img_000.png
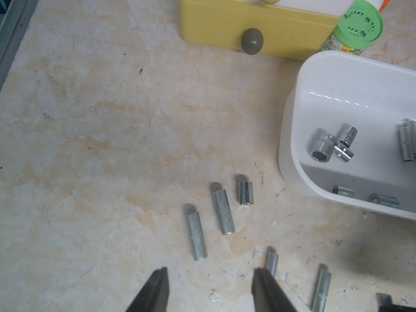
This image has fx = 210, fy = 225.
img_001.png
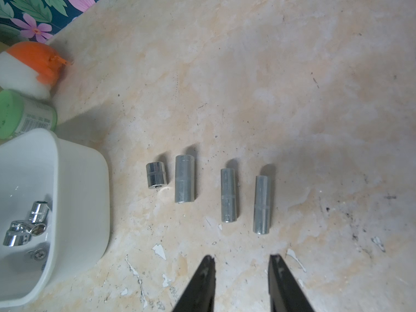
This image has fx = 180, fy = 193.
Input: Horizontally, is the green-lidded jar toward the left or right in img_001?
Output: Left.
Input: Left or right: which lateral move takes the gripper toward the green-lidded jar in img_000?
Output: Right.
